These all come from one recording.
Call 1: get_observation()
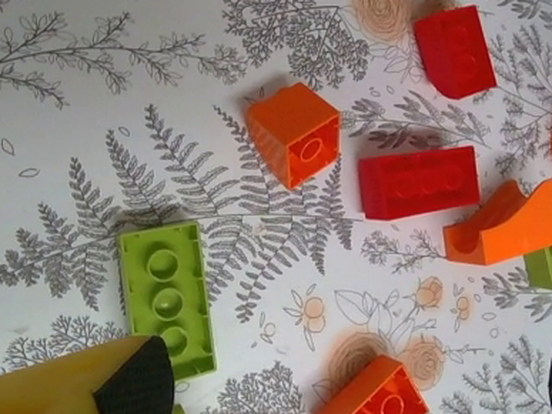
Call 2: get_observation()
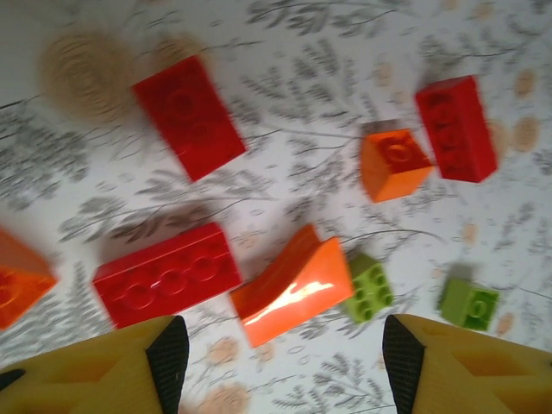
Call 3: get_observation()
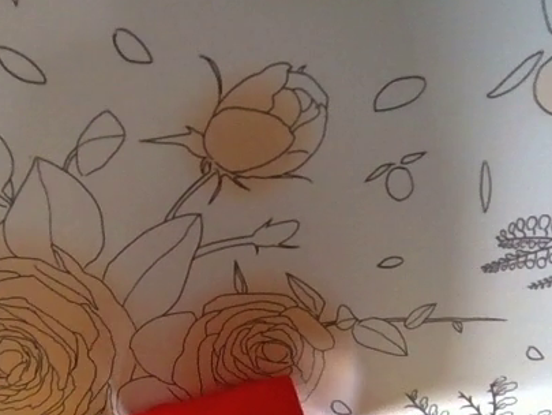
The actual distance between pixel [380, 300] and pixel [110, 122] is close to 5 cm.
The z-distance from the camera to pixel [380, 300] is 9 cm.
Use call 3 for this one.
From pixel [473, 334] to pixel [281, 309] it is 4 cm.
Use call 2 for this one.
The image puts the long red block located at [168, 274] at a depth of 16 cm.
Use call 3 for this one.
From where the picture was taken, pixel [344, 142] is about 8 cm away.
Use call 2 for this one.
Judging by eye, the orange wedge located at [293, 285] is 17 cm from the camera.
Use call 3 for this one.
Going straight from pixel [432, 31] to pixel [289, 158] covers 3 cm.
